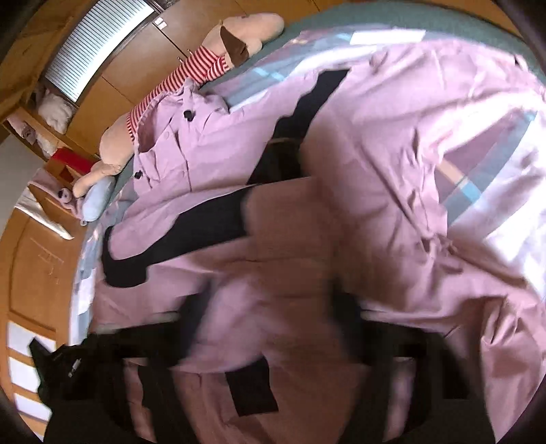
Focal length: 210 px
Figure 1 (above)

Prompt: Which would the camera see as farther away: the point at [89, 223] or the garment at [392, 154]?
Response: point at [89, 223]

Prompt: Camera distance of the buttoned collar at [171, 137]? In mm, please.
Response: 326

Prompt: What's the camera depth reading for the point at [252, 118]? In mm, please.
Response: 269

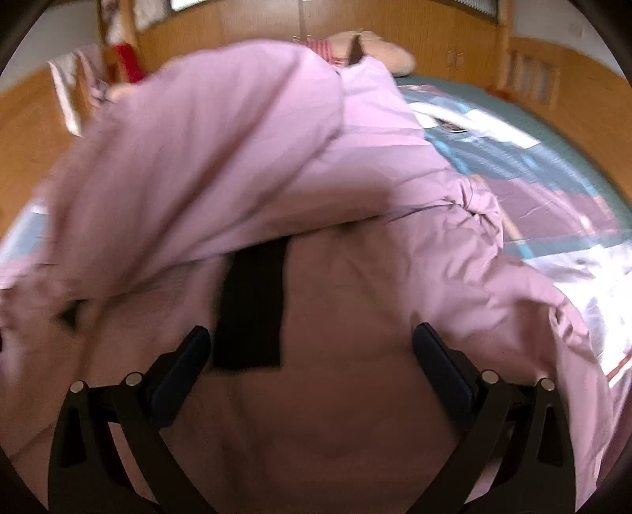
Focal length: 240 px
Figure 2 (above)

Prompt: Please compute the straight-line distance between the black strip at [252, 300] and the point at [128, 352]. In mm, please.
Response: 74

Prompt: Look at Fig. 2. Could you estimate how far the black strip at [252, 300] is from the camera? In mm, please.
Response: 112

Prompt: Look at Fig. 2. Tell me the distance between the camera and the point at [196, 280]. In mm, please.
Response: 118

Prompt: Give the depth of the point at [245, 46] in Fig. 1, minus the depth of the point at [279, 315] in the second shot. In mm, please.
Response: 469

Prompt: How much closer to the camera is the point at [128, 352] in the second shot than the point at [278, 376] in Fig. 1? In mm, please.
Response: 25

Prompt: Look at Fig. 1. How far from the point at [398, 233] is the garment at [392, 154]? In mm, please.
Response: 57

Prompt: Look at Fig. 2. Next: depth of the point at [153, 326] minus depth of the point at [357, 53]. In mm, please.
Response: -499

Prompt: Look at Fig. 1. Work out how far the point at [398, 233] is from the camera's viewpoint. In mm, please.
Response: 116

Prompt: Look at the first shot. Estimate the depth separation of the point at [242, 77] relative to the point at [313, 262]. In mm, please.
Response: 304

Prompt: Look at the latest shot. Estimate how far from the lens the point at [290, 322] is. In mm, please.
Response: 104

